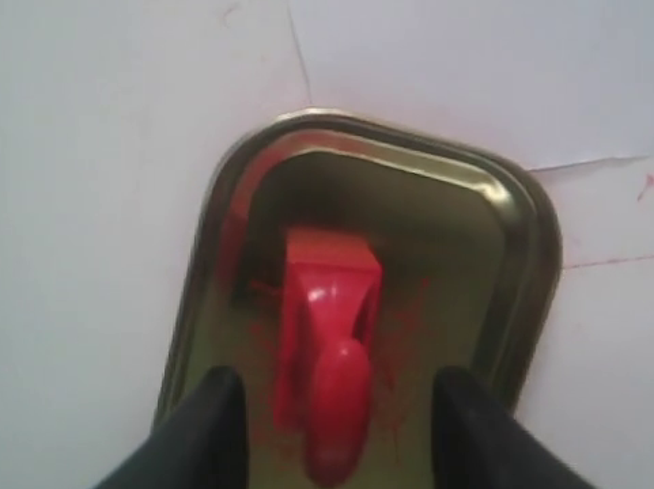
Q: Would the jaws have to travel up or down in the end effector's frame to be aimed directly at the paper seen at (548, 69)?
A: Up
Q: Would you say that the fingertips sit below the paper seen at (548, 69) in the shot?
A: Yes
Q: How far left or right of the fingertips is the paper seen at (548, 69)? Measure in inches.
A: Right 2.1 in
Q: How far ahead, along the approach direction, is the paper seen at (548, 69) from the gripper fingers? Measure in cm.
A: 6.8 cm
